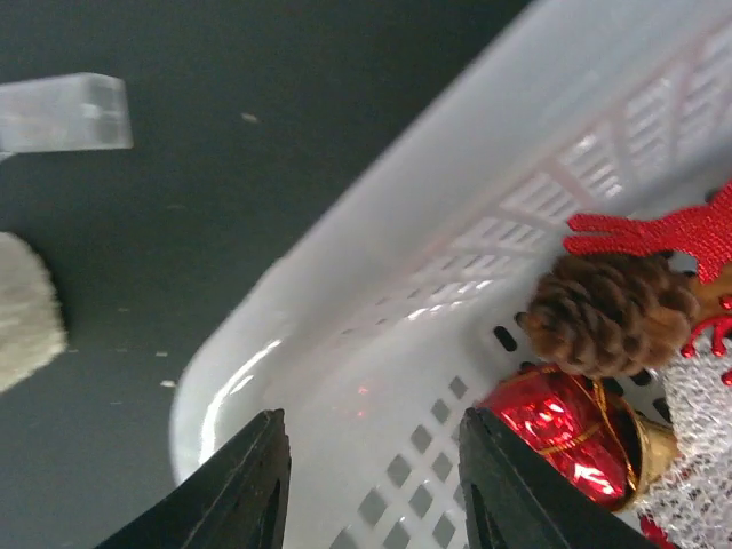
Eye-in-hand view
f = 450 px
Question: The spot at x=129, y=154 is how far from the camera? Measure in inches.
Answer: 8.6 inches

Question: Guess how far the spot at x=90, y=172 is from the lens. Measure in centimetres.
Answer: 23.2 centimetres

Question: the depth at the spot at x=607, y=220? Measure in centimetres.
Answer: 13.1 centimetres

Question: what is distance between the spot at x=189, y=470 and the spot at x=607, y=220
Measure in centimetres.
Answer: 12.9 centimetres

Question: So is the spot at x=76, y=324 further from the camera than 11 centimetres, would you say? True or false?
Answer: true

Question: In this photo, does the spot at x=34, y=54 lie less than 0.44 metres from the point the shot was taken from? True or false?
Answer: true

